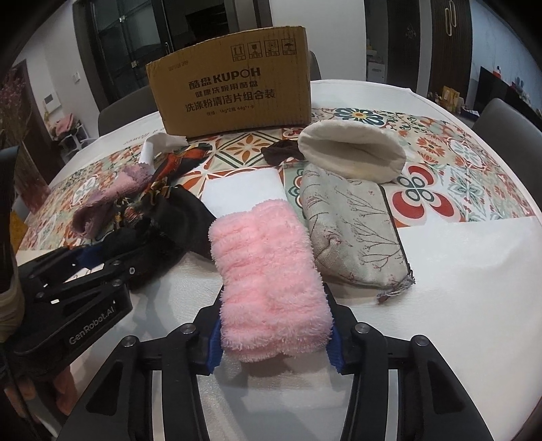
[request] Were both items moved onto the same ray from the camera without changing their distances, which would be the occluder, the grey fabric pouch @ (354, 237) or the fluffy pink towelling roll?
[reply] The fluffy pink towelling roll.
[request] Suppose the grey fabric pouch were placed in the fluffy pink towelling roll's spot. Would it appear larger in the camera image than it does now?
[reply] Yes.
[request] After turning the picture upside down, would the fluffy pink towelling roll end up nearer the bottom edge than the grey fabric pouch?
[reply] No.
